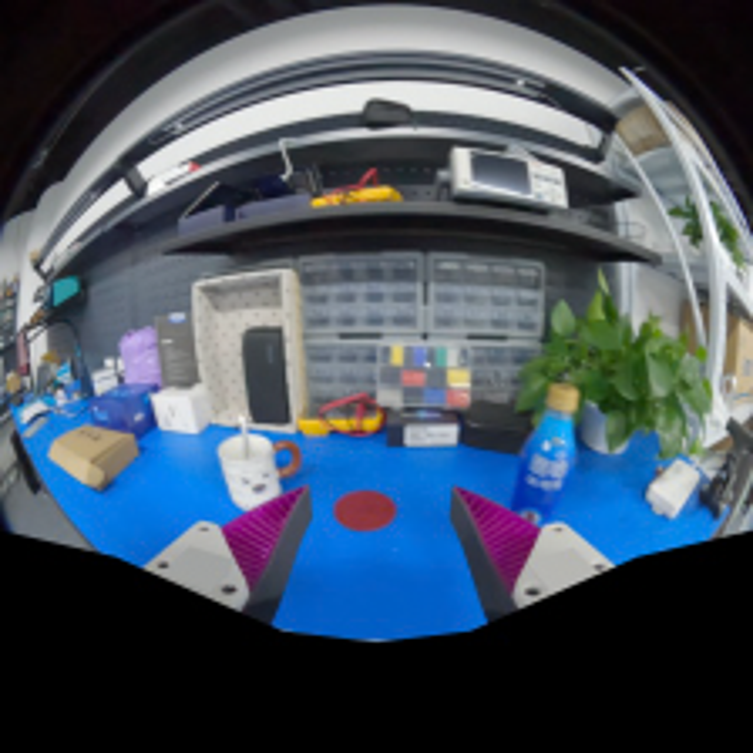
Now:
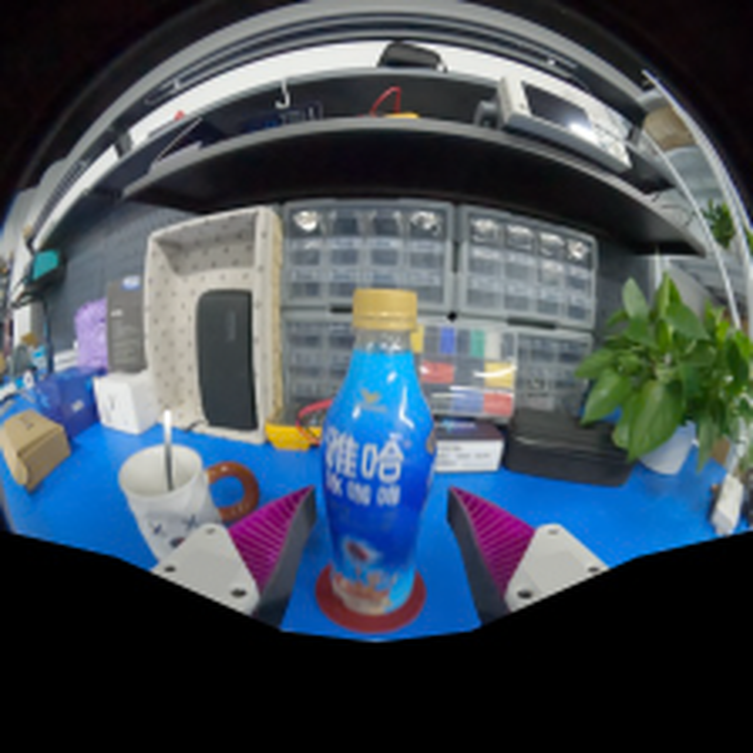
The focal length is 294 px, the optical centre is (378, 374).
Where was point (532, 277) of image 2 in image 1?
[487, 302]
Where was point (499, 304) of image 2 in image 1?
[460, 325]
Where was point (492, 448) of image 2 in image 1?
[451, 430]
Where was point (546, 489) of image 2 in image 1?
[490, 458]
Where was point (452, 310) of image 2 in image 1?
[424, 332]
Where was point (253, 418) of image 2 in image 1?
[287, 415]
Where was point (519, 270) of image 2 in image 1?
[475, 298]
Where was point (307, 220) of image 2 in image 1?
[316, 270]
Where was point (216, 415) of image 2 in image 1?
[261, 415]
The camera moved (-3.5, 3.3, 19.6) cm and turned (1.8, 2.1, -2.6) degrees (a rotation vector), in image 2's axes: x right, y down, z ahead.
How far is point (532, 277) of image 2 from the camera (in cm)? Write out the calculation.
Match in image 1: (487, 302)
Lens distortion: too large to triangulate
Estimated depth ≈ 42.4 cm
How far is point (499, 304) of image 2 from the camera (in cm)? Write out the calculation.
Match in image 1: (460, 325)
Lens distortion: too large to triangulate
Estimated depth ≈ 44.0 cm
